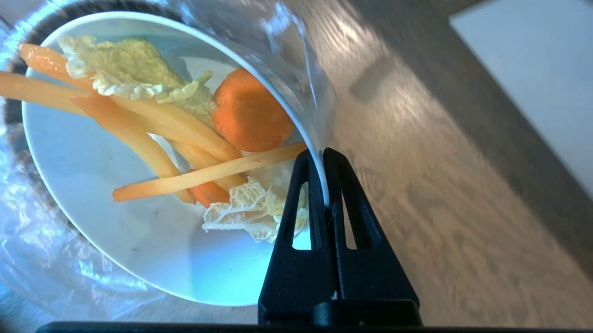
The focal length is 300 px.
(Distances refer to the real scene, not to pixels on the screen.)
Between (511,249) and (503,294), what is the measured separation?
9.6 cm

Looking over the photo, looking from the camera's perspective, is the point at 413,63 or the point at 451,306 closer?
the point at 413,63

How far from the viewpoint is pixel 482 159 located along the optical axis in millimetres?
483

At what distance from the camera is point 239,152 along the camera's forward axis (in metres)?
0.114

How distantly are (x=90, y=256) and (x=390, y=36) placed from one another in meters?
0.715

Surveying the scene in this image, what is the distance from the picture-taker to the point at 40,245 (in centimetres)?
62.4

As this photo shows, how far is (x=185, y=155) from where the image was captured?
11.2 centimetres

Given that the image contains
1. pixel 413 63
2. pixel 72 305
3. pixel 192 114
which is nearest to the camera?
pixel 192 114

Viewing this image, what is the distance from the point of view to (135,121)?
0.101 meters

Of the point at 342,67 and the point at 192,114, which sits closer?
the point at 192,114

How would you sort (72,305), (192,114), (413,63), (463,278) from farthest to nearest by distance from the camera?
(72,305) > (463,278) > (413,63) > (192,114)

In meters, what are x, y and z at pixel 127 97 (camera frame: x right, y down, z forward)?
(-0.053, -0.022, 0.091)

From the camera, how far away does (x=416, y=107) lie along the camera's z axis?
0.474 m

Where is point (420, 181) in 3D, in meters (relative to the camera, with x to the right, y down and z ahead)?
(0.206, 0.023, 0.505)

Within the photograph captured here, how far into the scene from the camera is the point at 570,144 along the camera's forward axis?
1.061ft

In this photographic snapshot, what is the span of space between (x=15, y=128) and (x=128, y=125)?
65.7 centimetres

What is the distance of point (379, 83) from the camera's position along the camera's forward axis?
18.57 inches

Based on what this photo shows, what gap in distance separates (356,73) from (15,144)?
65.1 centimetres

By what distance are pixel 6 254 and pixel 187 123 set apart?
2.704 ft

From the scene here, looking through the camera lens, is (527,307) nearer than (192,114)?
No

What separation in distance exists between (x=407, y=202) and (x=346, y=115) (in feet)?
0.606

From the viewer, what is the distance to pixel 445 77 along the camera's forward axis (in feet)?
1.504

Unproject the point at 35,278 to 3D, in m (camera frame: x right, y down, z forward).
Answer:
(-0.579, 0.242, 0.649)
